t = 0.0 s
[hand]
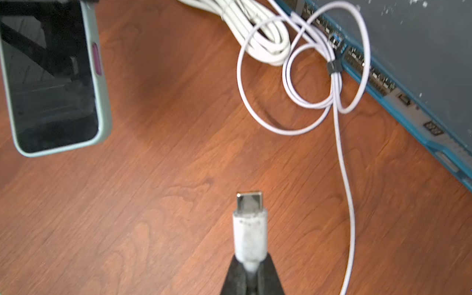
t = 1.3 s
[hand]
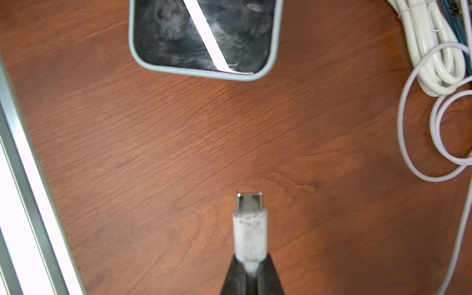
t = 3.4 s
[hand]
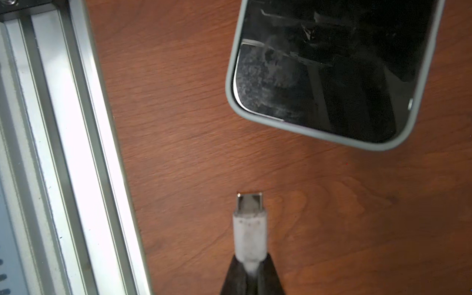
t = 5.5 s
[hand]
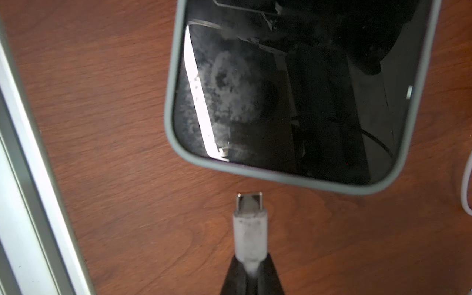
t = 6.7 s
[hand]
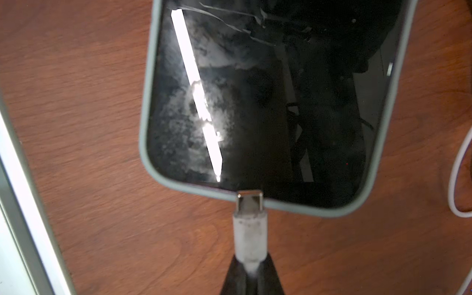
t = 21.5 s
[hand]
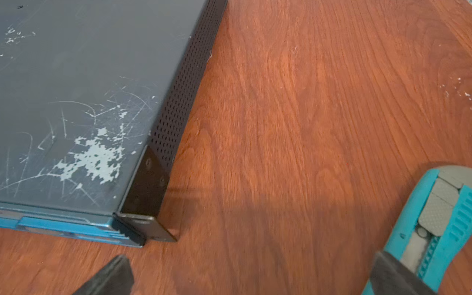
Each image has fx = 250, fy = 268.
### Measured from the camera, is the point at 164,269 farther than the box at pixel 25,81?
no

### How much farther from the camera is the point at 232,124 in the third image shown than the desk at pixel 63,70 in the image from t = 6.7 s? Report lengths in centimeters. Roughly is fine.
4 cm

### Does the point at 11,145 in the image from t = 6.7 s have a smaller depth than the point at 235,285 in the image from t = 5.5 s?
no

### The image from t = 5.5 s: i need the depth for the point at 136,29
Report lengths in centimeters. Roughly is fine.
16 cm

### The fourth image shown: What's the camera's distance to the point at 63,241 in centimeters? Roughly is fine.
18 cm

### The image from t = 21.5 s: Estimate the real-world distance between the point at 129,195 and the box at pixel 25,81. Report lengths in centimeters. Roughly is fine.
14 cm

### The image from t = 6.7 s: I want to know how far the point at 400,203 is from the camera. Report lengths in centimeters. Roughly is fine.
21 cm

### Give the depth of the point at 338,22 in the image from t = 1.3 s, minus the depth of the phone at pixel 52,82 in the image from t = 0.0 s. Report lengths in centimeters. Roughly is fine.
6 cm

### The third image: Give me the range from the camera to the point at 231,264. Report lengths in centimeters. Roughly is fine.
9 cm

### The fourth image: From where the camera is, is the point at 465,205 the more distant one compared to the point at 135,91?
yes

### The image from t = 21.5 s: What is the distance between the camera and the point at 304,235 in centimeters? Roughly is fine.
16 cm

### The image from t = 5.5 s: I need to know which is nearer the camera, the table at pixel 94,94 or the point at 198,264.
the table at pixel 94,94

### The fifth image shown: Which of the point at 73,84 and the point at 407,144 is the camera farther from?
the point at 407,144

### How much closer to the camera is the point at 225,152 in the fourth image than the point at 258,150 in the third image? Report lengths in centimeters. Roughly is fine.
12 cm

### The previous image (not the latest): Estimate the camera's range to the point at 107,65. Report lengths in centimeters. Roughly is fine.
16 cm

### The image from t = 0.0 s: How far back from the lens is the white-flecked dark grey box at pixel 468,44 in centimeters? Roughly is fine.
22 cm

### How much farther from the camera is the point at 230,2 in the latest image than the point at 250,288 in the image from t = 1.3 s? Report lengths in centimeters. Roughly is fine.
24 cm

